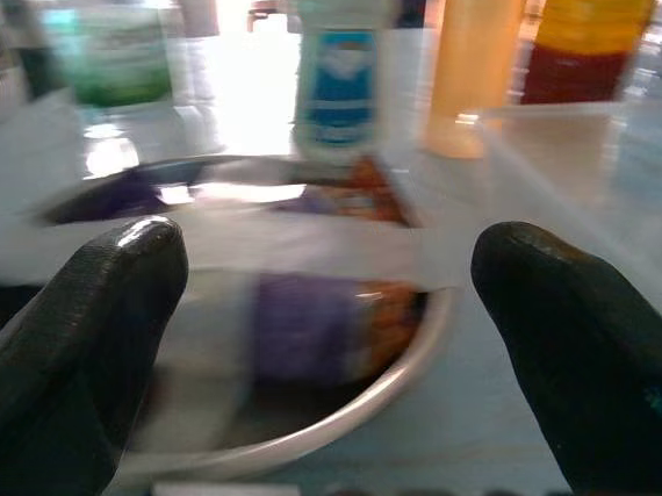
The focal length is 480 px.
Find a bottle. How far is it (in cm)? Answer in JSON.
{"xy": [347, 5], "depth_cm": 25.3}
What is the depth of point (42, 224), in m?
0.189
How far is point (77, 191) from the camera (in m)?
0.212
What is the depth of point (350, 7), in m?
0.253
